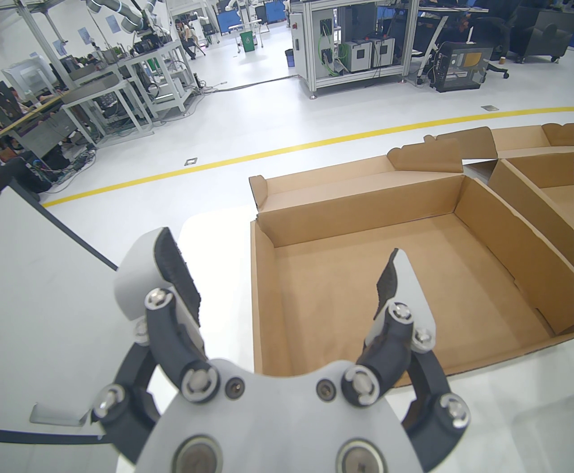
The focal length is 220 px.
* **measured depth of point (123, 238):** 5.2 ft
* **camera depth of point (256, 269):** 0.8 ft
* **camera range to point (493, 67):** 8.0 ft
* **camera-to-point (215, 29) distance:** 18.3 ft
